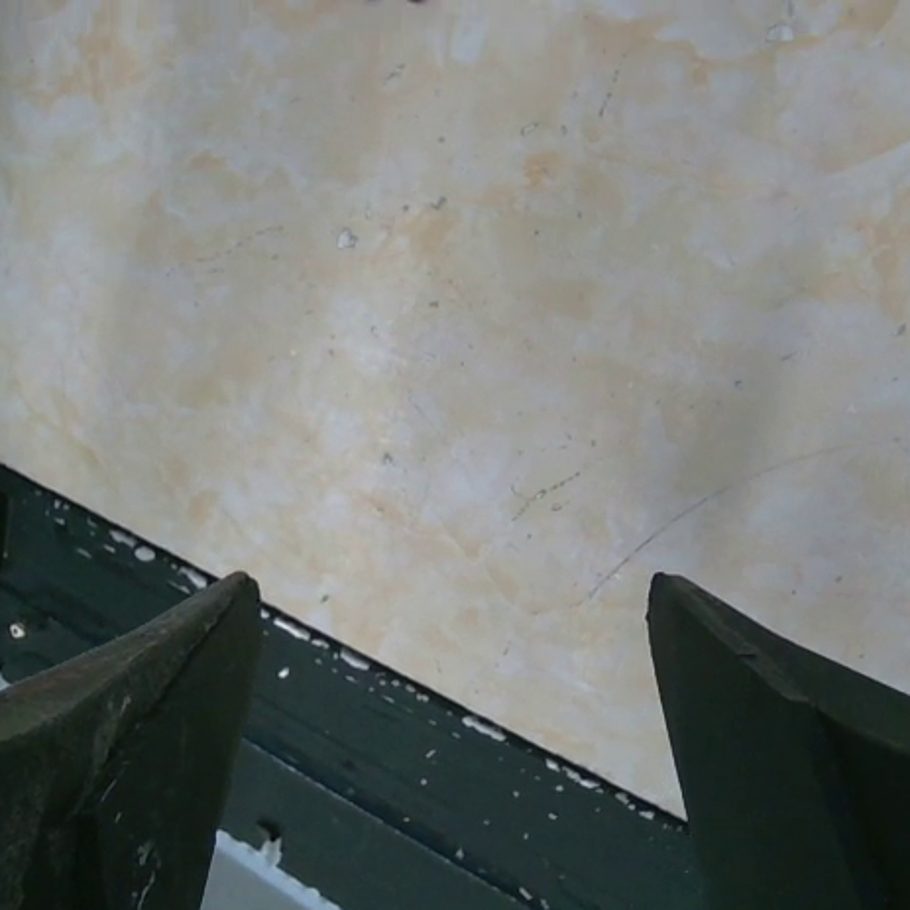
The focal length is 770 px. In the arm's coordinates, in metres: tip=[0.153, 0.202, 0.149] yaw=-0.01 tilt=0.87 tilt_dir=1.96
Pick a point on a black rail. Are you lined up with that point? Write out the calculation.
Black rail: pixel (441, 769)
Where the gripper would land if lowered straight down: (625, 500)
Gap right in the picture: about -0.075 m
Gap up in the picture: about -0.118 m
Picture right, in the arm's axes = (cos(yaw), sin(yaw)) = (cos(-0.01), sin(-0.01)) = (1.000, -0.010)
Picture up, in the arm's axes = (-sin(yaw), cos(yaw)) = (0.010, 1.000)
Move = gap right * picture right + gap up * picture up = -0.075 * (1.000, -0.010) + (-0.118) * (0.010, 1.000) = (-0.076, -0.117) m
Goal = tip + move = (0.153, 0.202) + (-0.076, -0.117) = (0.077, 0.085) m
Length of the move = sqrt((-0.076)^2 + (-0.117)^2) = 0.140 m
Lined up (within 0.02 m)? 0.140 >= 0.02, so no
